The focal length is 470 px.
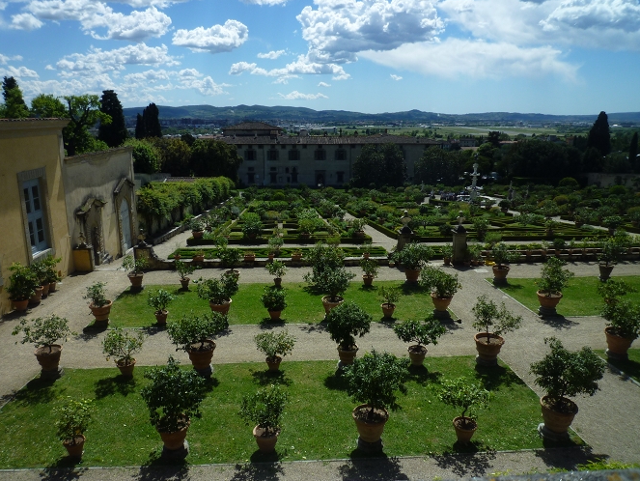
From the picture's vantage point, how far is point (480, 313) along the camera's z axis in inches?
533

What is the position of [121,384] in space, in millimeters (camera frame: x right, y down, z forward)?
(-5180, 3758, 12160)

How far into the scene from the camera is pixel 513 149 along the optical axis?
6960 cm

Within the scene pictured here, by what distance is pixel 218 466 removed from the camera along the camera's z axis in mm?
9107

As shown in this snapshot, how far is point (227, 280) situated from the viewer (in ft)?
55.7

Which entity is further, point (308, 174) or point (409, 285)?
point (308, 174)

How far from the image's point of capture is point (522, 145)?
216ft

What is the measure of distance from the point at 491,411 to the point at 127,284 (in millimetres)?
16116

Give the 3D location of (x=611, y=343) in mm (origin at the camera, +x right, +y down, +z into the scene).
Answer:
(8725, 3077, 14025)

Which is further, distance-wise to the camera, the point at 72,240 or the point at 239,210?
the point at 239,210

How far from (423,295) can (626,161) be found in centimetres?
5926

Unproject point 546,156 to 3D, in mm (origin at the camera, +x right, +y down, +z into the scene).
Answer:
(31128, -11463, 64298)

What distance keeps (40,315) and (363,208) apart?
96.9ft

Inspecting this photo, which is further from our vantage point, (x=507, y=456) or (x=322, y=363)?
(x=322, y=363)

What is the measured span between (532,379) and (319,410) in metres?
6.08

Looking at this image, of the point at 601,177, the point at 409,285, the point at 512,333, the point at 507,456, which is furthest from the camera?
the point at 601,177

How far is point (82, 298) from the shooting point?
1894 cm

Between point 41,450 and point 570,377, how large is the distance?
436 inches

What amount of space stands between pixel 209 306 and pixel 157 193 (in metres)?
19.5

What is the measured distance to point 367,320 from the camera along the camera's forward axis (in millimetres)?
12236

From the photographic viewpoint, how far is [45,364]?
1240 centimetres

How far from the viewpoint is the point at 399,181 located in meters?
62.8

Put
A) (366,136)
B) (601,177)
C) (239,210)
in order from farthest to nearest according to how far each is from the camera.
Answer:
(366,136), (601,177), (239,210)
